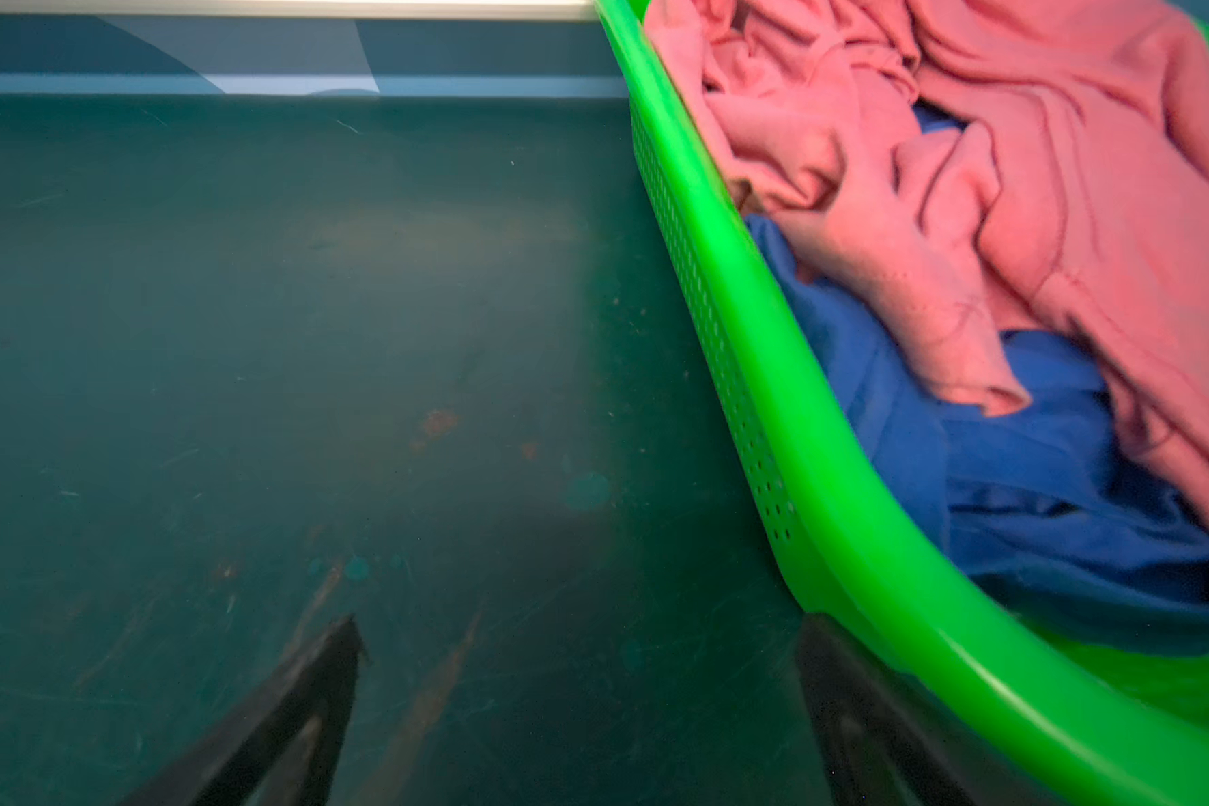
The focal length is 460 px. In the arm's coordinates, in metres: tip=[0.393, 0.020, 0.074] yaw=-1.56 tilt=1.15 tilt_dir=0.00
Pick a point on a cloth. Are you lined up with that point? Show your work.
Cloth: at (1047, 217)
Going straight down, the gripper lands at: (556, 693)
Offset right in the image ≈ 0.149 m
Offset up in the image ≈ 0.106 m
Image right, in the arm's axes = (cos(yaw), sin(yaw)) = (cos(-1.56), sin(-1.56)) = (0.011, -1.000)
Image up, in the arm's axes = (-sin(yaw), cos(yaw)) = (1.000, 0.011)
Move = offset right * image right + offset up * image up = 0.149 * (0.011, -1.000) + 0.106 * (1.000, 0.011) = (0.108, -0.148) m
New position = tip + move = (0.393, 0.020) + (0.108, -0.148) = (0.501, -0.128) m
Length of the move = sqrt(0.108^2 + (-0.148)^2) = 0.183 m
Lined up (within 0.02 m)? 0.183 >= 0.02, so no
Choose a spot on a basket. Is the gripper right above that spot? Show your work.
Basket: at (1102, 718)
Going straight down, the gripper lands at: (556, 693)
Offset right in the image ≈ 0.077 m
Offset up in the image ≈ -0.014 m
Image right, in the arm's axes = (cos(yaw), sin(yaw)) = (cos(-1.56), sin(-1.56)) = (0.011, -1.000)
Image up, in the arm's axes = (-sin(yaw), cos(yaw)) = (1.000, 0.011)
Move = offset right * image right + offset up * image up = 0.077 * (0.011, -1.000) + (-0.014) * (1.000, 0.011) = (-0.013, -0.077) m
New position = tip + move = (0.393, 0.020) + (-0.013, -0.077) = (0.380, -0.057) m
Length of the move = sqrt((-0.013)^2 + (-0.077)^2) = 0.078 m
Lined up (within 0.02 m)? 0.078 >= 0.02, so no
